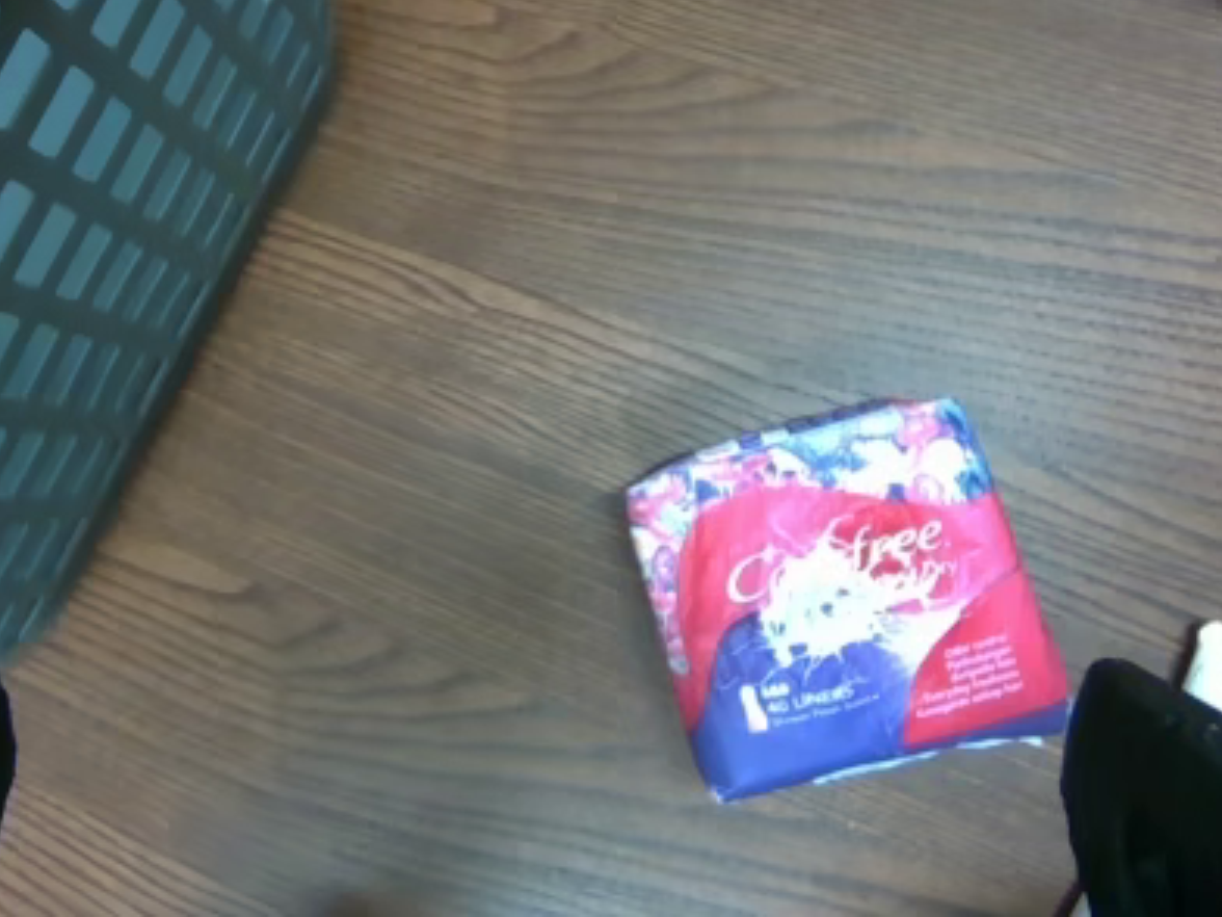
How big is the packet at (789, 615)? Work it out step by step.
True size ≈ 12.8 cm
Edges: (664, 651), (1015, 551)
Size in pixels = √((1015 − 664)² + (651 − 551)²) = 365 px
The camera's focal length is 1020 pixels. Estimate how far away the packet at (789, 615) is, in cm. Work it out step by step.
Distance from the camera = focal length × true size / size in pixels = 1020 × 12.8 / 365 = 35.8 cm
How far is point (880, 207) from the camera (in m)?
0.432
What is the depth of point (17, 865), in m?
0.446
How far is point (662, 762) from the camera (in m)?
0.410
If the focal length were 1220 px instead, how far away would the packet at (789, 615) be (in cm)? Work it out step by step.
Distance from the camera = focal length × true size / size in pixels = 1220 × 12.8 / 365 = 42.8 cm
